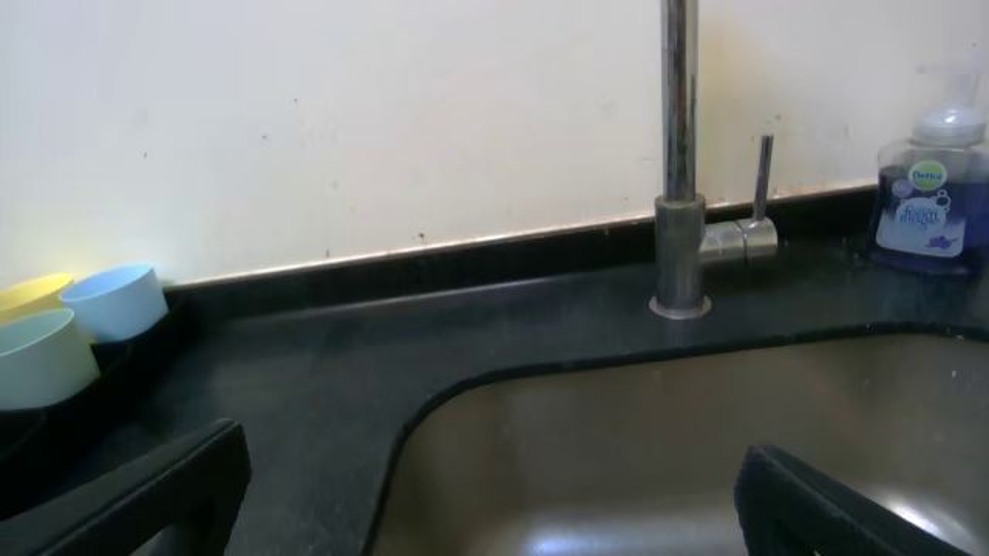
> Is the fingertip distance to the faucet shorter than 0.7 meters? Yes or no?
Yes
